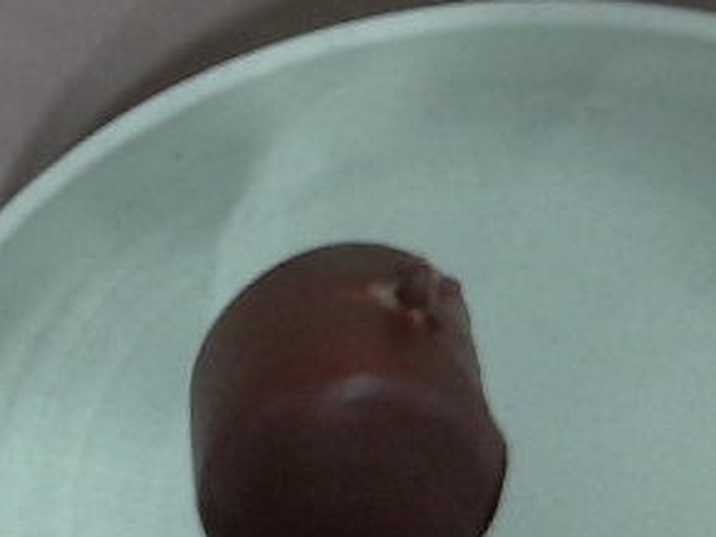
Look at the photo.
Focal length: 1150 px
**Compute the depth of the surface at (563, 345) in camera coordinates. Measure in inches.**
7.3 inches

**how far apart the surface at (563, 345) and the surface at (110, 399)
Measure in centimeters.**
7.2 centimeters

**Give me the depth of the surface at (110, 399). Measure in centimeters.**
18.4 centimeters

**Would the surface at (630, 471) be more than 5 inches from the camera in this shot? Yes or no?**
yes

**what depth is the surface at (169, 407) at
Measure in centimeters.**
18.5 centimeters

